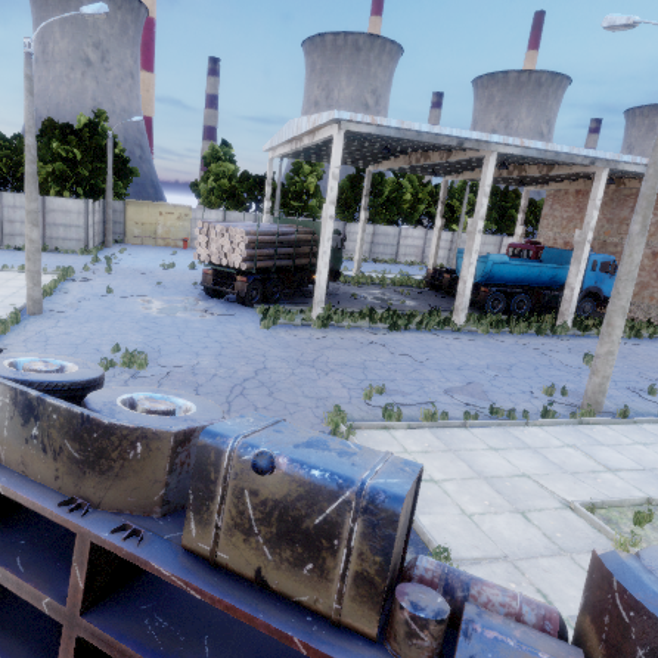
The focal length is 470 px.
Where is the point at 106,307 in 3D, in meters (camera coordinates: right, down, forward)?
(-8.93, -0.87, 18.08)

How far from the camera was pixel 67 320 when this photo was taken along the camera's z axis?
15646 millimetres

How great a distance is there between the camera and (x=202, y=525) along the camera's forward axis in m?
3.12

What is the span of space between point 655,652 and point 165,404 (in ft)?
12.0

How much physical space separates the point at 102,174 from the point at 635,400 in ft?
126

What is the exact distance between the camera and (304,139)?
74.6 ft

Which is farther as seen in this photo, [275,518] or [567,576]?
[567,576]

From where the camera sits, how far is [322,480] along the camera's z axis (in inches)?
112

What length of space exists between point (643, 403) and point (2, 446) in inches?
643

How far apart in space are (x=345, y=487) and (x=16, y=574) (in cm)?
279

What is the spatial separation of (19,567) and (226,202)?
163 feet

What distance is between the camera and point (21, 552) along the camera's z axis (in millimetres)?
3741

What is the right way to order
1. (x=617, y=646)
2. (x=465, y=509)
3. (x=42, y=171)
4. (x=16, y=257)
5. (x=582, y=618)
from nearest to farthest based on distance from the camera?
(x=617, y=646) → (x=582, y=618) → (x=465, y=509) → (x=16, y=257) → (x=42, y=171)

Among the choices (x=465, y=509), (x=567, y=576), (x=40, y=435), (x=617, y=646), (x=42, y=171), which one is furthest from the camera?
(x=42, y=171)

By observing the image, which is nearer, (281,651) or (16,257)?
(281,651)

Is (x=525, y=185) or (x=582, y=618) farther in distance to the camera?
(x=525, y=185)

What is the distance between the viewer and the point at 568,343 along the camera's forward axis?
21.8 metres

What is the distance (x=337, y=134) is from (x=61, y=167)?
2440 centimetres

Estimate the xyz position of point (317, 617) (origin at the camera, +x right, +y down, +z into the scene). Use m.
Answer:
(-0.08, 1.74, 2.90)

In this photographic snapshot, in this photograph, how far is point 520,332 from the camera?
2234 centimetres

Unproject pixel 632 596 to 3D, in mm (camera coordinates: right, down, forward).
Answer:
(1451, 1293, 2483)

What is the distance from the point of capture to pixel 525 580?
6762 mm

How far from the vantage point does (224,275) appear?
2097cm
